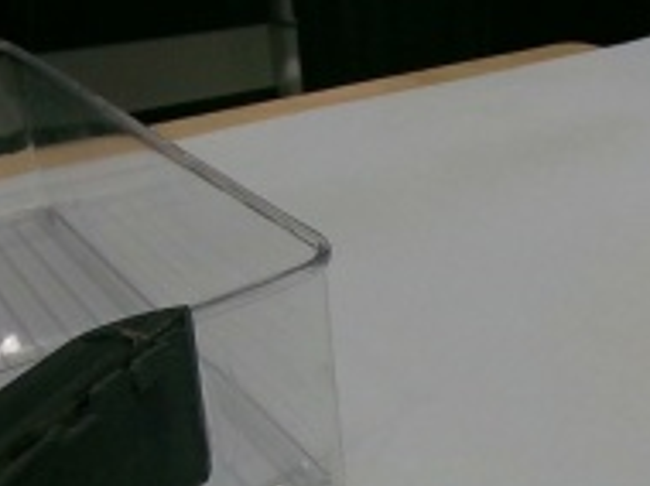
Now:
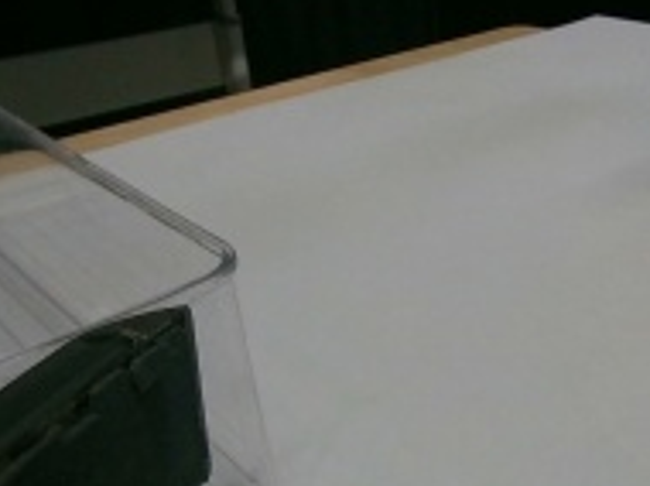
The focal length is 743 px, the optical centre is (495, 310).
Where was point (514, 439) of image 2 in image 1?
[569, 445]
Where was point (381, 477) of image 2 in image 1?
[439, 472]
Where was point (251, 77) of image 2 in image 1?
[303, 80]
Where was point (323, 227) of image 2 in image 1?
[384, 228]
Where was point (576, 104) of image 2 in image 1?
[632, 122]
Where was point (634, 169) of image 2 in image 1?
out of view
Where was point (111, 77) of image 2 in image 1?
[168, 72]
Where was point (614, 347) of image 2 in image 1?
out of view
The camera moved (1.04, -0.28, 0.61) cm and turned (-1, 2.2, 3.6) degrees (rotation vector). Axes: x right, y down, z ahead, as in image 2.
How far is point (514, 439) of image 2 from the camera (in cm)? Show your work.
Match in image 1: (569, 445)
Lens distortion: small
Without the rotation = (569, 445) rotated by (1, -2.2, -3.6) degrees = (548, 427)
Shift in x = 548 - 514 = 34 px
Pixels from centre = 548 - 495 = 53 px
Depth = (focal length × move right - pixels from centre × move ahead) / shift = (743 × 1.04 - 53 × 0.61) / 34 = (772.72 - 32.33) / 34 = 740.39 / 34 = 21.8 cm
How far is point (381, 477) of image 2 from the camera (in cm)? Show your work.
Match in image 1: (439, 472)
Lens distortion: small
Without the rotation = (439, 472) rotated by (1, -2.2, -3.6) degrees = (420, 463)
Shift in x = 420 - 381 = 39 px
Pixels from centre = 420 - 495 = -75 px
Depth = (focal length × move right - pixels from centre × move ahead) / shift = (743 × 1.04 - (-75) × 0.61) / 39 = (772.72 - (-45.75)) / 39 = 818.47 / 39 = 21.0 cm
